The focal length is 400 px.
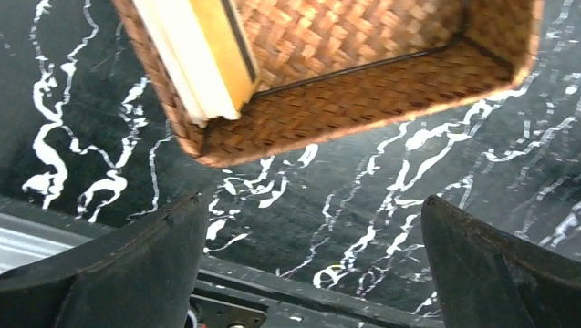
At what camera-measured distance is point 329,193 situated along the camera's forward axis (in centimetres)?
33.3

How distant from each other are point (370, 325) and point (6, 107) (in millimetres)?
404

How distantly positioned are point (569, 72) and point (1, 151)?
42.1 cm

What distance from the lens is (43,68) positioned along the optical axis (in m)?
0.252

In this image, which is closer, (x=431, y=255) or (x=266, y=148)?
(x=431, y=255)

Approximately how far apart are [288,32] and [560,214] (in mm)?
335

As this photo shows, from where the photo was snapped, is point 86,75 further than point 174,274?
Yes

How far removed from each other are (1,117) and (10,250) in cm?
12.6

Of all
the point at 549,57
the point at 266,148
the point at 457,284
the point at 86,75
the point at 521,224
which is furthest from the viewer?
the point at 521,224

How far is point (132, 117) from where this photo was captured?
0.905 feet

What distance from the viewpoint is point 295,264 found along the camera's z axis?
378 millimetres

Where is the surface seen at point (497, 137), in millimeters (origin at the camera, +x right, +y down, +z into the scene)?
(174, -23, 318)

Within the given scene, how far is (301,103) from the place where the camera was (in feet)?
0.815

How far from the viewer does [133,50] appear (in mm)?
250

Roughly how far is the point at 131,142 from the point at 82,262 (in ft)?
0.716

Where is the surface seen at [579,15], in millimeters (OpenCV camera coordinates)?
(208, -107, 264)

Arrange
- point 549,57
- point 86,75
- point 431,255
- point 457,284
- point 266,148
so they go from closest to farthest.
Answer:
point 457,284
point 431,255
point 266,148
point 86,75
point 549,57

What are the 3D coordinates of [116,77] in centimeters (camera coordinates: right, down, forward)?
(-11.1, -5.5, 25.9)

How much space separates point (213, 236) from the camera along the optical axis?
346mm

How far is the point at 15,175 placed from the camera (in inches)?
11.54

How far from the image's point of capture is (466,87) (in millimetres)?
214

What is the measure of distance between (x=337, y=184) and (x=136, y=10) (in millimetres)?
205

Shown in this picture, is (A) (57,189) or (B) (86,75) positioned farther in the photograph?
(A) (57,189)
